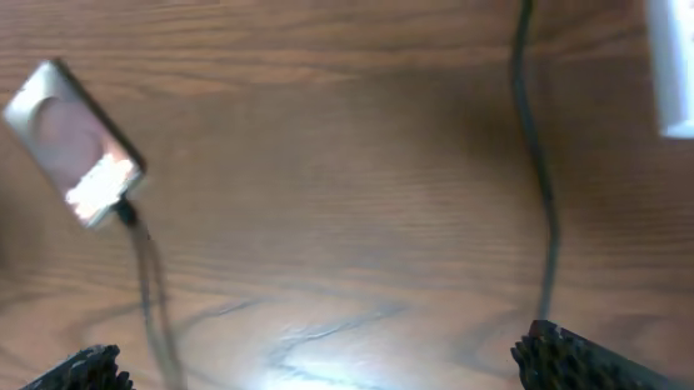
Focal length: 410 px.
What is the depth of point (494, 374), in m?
0.278
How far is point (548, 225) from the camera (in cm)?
28.0
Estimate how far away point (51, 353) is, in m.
0.366
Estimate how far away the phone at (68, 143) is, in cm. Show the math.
Physical size ≈ 8.0 cm
Opposite edges: (40, 167), (104, 114)
Size in pixels = √((104 − 40)² + (167 − 114)²) = 83 px
Distance = focal length × physical size ÷ size in pixels = 410 × 8.0 ÷ 83 = 39.5 cm
